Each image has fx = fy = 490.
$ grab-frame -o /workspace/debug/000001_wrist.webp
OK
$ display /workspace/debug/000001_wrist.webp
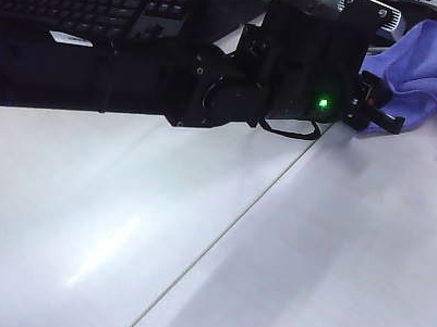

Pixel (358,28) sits 44.7 cm from the camera.
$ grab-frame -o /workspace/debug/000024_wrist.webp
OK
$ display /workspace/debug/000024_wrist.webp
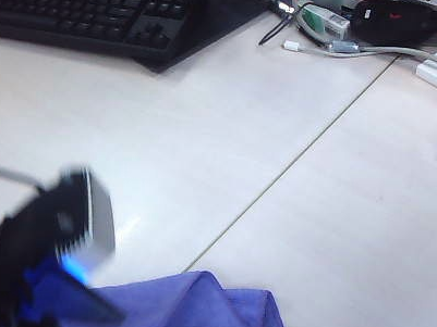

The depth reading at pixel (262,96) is 61.8 cm.
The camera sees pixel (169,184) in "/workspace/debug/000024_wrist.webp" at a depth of 53.6 cm.
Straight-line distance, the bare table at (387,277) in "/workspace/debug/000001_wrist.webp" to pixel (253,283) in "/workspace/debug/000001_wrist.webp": 12.1 cm.
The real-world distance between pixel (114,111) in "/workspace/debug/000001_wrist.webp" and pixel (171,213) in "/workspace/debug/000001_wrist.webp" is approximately 16.0 cm.
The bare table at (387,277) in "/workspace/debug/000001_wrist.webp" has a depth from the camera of 43.7 cm.
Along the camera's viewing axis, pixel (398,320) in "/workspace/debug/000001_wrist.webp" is 41.0 cm out.
